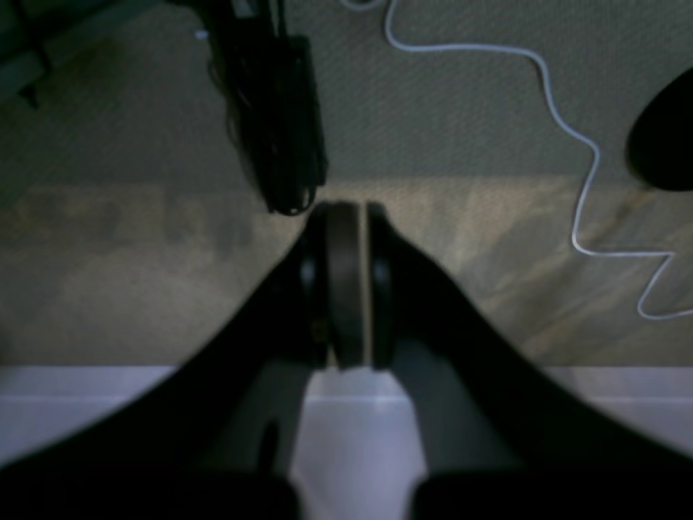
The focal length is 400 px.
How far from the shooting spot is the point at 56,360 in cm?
110.6

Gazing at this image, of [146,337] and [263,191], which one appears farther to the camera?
[146,337]

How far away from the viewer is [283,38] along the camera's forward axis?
0.514 metres

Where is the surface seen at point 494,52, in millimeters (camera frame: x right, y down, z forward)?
(199, -277, 520)

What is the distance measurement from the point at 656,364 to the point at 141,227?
135.8cm

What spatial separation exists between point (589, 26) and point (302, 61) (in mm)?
373

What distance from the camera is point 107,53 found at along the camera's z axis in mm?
565

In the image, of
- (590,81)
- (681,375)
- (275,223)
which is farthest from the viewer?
(681,375)

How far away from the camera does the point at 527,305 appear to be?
893mm

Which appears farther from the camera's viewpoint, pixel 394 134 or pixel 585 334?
pixel 585 334

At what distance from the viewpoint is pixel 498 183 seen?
0.667 meters

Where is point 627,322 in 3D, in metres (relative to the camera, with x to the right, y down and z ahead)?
(0.689, 0.153, 0.939)

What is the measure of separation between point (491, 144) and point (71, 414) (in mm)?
1260

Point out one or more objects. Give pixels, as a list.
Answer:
- white cable (587,183)

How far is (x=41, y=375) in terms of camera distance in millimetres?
1142

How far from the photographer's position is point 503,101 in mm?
568

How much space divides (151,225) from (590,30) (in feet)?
2.571

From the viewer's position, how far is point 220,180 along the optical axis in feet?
2.321
